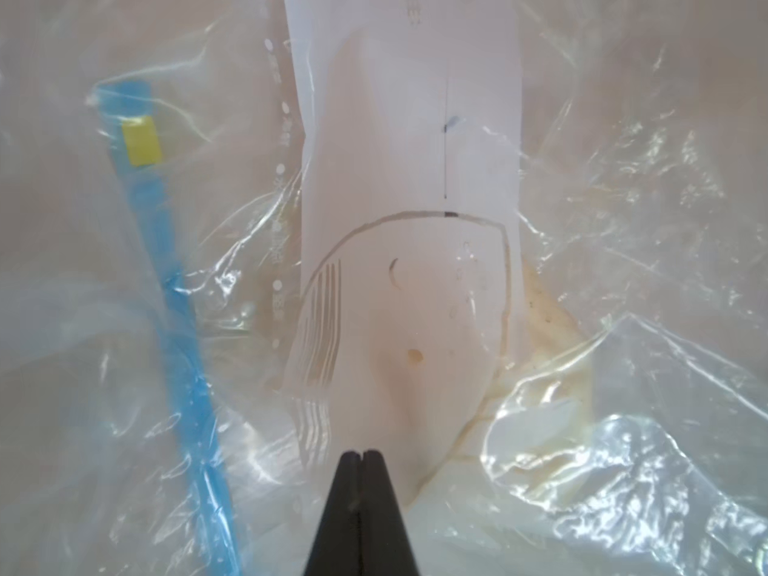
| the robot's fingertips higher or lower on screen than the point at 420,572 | higher |
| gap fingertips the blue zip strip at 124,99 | 12.6 centimetres |
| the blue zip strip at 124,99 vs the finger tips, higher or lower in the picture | higher |
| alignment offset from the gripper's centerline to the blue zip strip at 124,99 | 7.7 centimetres left / 6.6 centimetres up |
